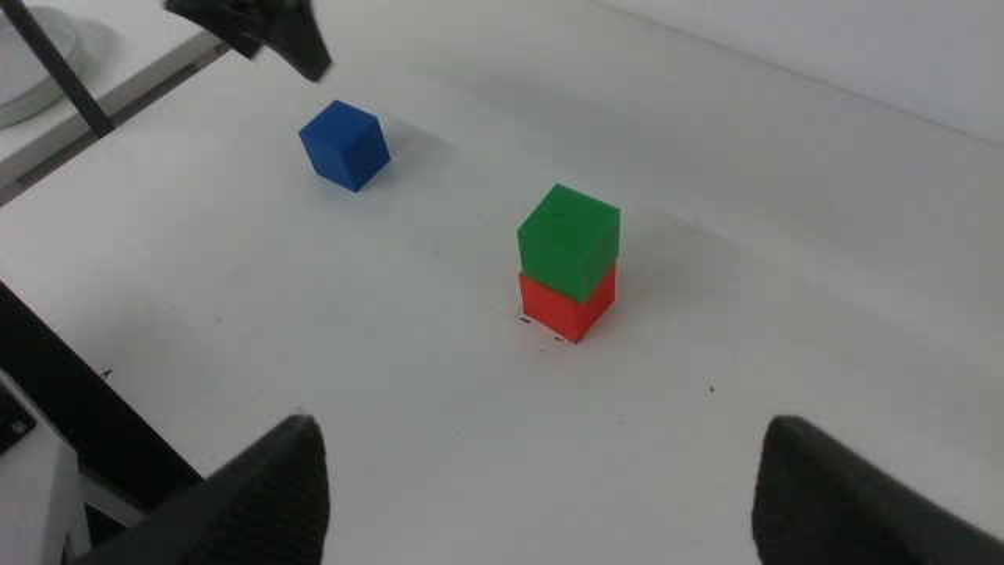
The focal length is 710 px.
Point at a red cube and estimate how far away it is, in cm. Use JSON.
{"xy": [570, 316], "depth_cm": 50.0}
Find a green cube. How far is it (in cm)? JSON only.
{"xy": [570, 229], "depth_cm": 45.3}
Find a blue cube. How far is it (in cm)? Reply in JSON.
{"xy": [339, 135], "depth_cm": 60.1}
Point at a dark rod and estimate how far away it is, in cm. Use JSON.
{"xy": [96, 116], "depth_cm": 70.1}
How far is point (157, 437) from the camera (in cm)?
52.0
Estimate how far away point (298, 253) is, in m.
0.600
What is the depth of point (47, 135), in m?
0.712
